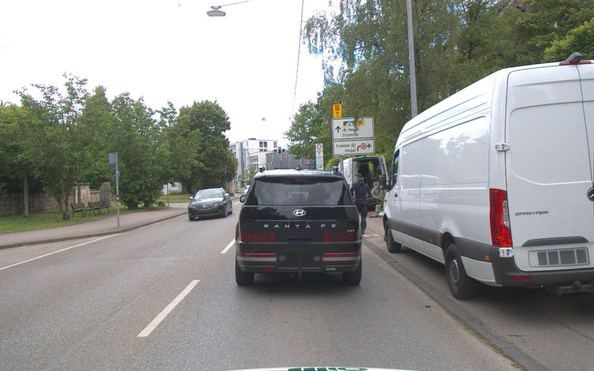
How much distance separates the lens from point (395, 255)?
33.8 feet

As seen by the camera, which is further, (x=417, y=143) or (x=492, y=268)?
(x=417, y=143)

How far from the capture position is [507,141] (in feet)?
16.7

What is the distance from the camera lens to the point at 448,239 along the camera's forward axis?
22.9 feet

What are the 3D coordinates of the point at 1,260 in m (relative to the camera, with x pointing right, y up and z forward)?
(-7.41, -1.84, 12.33)

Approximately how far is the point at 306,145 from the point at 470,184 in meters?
57.2

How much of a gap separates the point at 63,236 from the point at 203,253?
8.84 m

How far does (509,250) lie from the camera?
199 inches

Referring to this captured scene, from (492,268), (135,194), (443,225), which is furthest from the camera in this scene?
(135,194)

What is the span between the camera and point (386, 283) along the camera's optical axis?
7650mm

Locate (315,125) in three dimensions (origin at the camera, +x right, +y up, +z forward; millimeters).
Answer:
(1676, 6487, 59999)

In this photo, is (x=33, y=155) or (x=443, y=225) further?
(x=33, y=155)

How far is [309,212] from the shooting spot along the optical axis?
6.51 meters

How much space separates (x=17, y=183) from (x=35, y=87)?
10091mm

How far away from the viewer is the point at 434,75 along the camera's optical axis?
63.1 feet

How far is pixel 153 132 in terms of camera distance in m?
33.3

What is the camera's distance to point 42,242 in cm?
1594

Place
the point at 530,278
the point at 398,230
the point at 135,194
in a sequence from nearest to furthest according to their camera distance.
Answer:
1. the point at 530,278
2. the point at 398,230
3. the point at 135,194

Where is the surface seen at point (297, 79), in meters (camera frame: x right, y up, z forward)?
(-0.21, 4.70, 23.92)

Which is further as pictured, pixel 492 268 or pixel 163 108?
pixel 163 108

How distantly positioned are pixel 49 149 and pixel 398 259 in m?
18.9

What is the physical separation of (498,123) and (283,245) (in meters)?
3.04

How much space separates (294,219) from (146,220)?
1977cm
